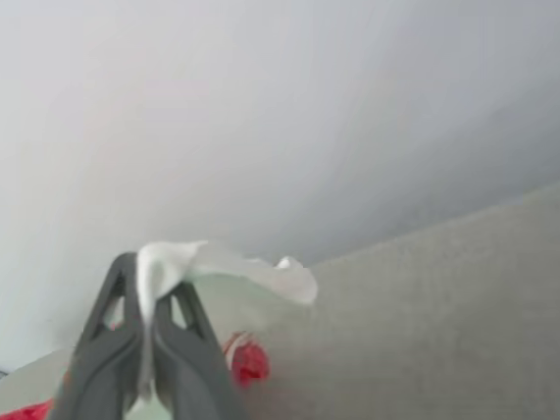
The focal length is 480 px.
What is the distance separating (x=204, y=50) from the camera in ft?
1.34

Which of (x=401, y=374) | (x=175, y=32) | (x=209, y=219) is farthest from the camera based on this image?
(x=209, y=219)

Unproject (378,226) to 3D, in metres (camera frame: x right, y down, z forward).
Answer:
(0.099, 0.018, 0.551)

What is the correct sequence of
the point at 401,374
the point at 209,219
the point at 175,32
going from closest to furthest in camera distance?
the point at 401,374 < the point at 175,32 < the point at 209,219

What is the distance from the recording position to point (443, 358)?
0.30 meters

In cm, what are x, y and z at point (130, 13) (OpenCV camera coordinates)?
(-12.0, -16.3, 38.5)

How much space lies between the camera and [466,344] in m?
0.30

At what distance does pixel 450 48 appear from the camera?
0.42 meters

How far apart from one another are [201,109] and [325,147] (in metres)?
0.12

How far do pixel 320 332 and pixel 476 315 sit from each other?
0.10 m

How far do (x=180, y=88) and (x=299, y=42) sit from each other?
106mm

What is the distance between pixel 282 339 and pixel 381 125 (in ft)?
0.69

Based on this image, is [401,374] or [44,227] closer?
[401,374]

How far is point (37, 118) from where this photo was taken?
0.45 meters

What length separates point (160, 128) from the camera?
1.503 feet

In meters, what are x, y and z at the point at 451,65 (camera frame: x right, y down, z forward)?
(0.129, -0.112, 0.426)

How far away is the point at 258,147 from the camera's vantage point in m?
0.48

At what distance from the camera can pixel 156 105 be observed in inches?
17.34

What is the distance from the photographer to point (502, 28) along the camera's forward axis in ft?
1.34

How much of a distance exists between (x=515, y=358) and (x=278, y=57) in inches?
10.76

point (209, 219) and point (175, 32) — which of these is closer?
point (175, 32)

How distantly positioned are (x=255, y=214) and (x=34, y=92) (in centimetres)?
26.1

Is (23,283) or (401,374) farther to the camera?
(23,283)
